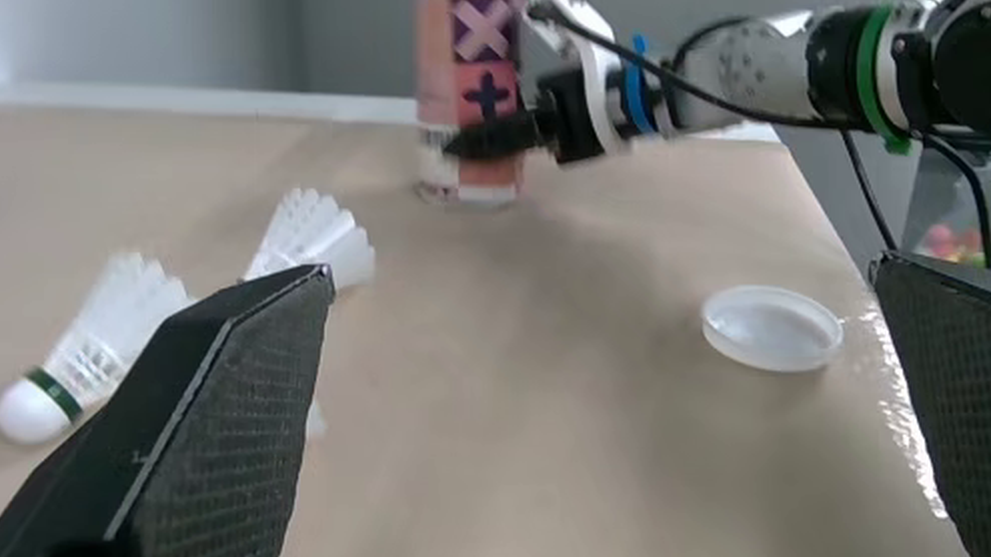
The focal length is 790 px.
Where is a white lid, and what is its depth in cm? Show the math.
Position in the image: (767, 329)
Edges: (703, 329), (841, 329)
Apparent size = 841 - 703 = 138 px
True size ≈ 6.9 cm
Depth = focal length * true size / apparent size = 790 * 6.9 / 138 = 39.5 cm
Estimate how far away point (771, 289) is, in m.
0.414
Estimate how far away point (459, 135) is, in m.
0.504
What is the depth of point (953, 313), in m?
0.084
